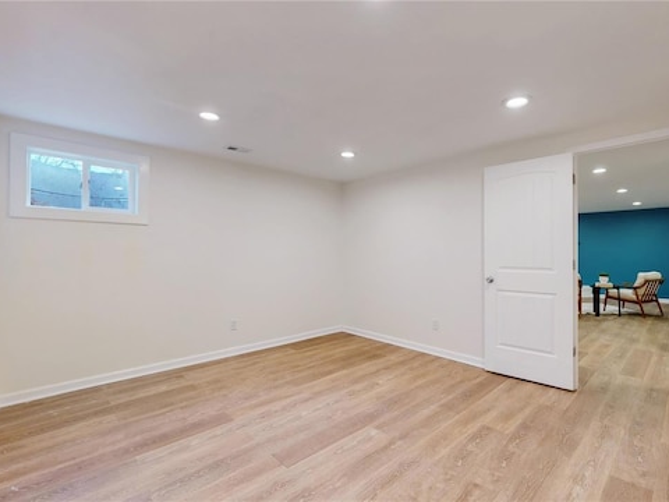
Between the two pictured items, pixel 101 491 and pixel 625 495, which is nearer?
pixel 625 495

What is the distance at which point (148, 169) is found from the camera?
11.8ft

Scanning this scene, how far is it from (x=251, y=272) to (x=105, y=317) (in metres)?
1.48

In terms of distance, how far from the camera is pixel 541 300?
300 cm

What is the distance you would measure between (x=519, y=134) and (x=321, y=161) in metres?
2.10

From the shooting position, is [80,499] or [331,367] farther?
[331,367]

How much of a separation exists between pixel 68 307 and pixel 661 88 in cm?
479

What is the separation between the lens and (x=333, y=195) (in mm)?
5138

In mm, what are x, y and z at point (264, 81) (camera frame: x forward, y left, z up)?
(2204, 421, 1056)

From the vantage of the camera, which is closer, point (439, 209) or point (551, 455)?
point (551, 455)

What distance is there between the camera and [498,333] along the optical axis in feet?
10.8

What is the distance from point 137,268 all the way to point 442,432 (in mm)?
3096

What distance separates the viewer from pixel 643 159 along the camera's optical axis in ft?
12.3

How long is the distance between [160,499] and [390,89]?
2.61 m

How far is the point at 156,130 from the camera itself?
315cm

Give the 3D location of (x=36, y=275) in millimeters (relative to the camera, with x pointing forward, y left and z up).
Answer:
(3090, 2417, -199)

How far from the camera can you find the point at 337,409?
2665mm

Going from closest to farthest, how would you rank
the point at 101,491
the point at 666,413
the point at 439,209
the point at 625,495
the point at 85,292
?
the point at 625,495 → the point at 101,491 → the point at 666,413 → the point at 85,292 → the point at 439,209

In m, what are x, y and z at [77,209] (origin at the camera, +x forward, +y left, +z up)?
(3.28, 2.24, 0.36)

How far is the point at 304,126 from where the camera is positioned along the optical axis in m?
2.95

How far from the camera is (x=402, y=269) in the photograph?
439 centimetres

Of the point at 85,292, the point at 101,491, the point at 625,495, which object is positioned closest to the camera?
the point at 625,495

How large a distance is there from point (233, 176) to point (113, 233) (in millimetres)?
1340
